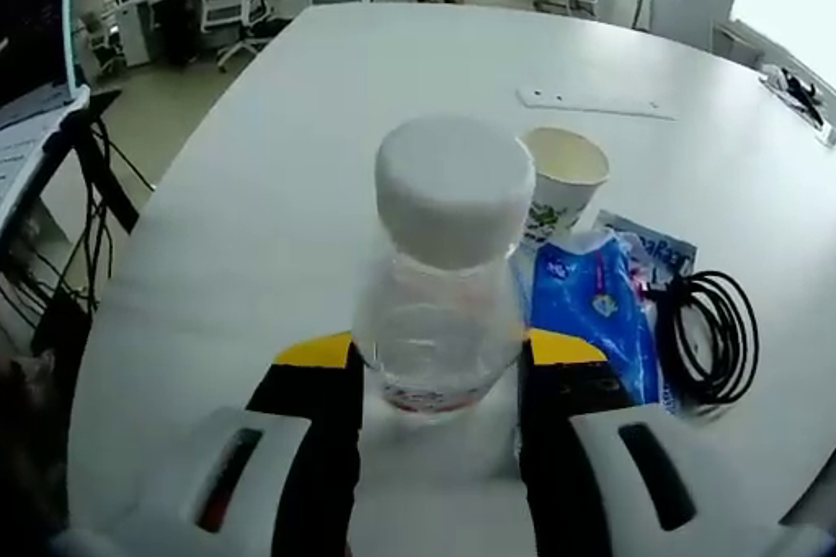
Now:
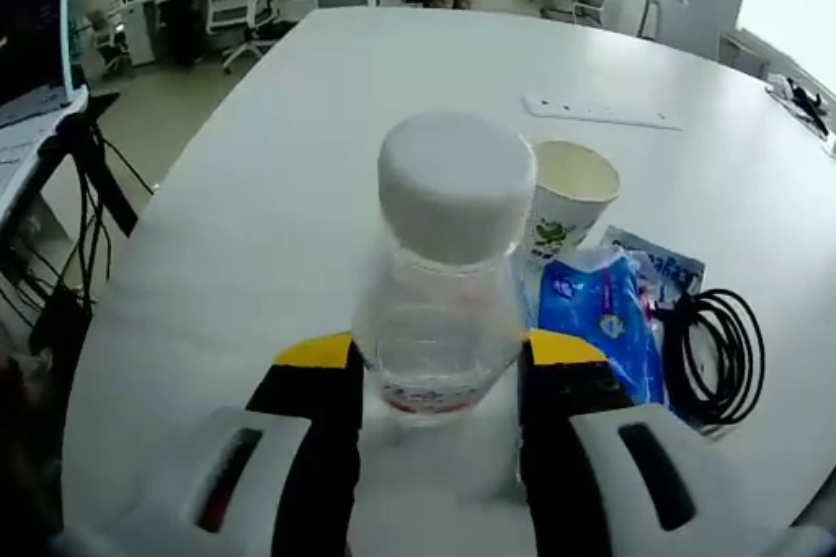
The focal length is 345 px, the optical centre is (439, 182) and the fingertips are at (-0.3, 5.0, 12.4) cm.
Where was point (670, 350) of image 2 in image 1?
[663, 330]
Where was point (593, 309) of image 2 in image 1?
[586, 289]
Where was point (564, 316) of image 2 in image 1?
[557, 295]
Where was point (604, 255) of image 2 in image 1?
[596, 237]
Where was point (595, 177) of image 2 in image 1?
[585, 162]
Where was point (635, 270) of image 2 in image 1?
[627, 251]
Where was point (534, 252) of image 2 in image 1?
[527, 235]
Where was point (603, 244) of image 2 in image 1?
[595, 227]
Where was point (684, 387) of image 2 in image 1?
[679, 367]
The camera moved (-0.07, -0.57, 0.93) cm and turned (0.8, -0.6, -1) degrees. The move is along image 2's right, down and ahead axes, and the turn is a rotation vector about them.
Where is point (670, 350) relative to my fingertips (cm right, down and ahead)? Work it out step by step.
Same point in image 1: (663, 330)
Lens distortion: too large to triangulate
Depth by eye ≈ 17.6 cm
Right of the camera ≈ 15.8 cm
Down from the camera ≈ 11.5 cm
Offset = (right, down, depth) − fingertips = (15.8, 11.5, 17.6) − (-0.3, 5.0, 12.4) = (16.1, 6.5, 5.2) cm
Between the fingers? no
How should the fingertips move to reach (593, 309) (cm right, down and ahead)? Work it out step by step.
Same point in image 1: (586, 289)
Lens distortion: too large to triangulate
Depth by eye ≈ 19.7 cm
Right of the camera ≈ 10.0 cm
Down from the camera ≈ 8.2 cm
Offset = (right, down, depth) − fingertips = (10.0, 8.2, 19.7) − (-0.3, 5.0, 12.4) = (10.3, 3.2, 7.3) cm
Between the fingers? no
